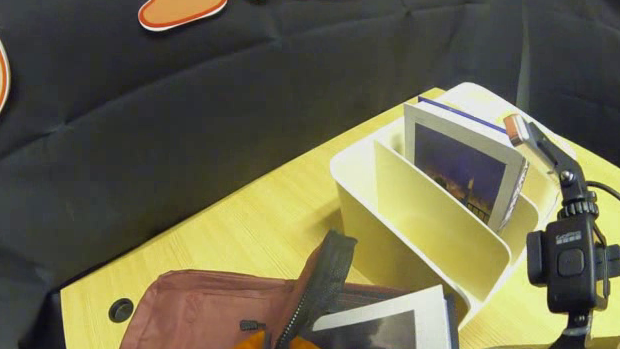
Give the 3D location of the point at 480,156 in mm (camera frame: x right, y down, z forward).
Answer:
(188, -27, 316)

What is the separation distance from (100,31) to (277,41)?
259mm

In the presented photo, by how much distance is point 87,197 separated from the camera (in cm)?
41.1

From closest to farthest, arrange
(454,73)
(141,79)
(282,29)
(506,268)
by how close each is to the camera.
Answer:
(506,268) → (141,79) → (282,29) → (454,73)

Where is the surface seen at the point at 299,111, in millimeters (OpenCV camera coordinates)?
(-17, -134, 590)

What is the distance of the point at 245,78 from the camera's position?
472mm

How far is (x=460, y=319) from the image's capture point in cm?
28.7

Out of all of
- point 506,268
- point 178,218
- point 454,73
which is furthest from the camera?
point 454,73

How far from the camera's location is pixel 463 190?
367 mm

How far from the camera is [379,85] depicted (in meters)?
0.687

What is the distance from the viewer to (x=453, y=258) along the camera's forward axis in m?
0.392

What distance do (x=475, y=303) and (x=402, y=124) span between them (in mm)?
300

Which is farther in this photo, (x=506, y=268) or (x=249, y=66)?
(x=249, y=66)

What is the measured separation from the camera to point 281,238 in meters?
0.547

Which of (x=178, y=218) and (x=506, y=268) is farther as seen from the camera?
(x=178, y=218)

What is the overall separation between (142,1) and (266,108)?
0.292 m

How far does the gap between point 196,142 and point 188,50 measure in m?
0.176

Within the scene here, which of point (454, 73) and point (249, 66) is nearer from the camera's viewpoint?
point (249, 66)

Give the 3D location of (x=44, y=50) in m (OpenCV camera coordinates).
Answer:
(-0.296, -0.182, 0.251)

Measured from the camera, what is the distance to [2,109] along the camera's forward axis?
0.248 meters

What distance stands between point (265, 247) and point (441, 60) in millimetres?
713

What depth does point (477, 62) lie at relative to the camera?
91.4cm

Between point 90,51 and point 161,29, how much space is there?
9.5cm
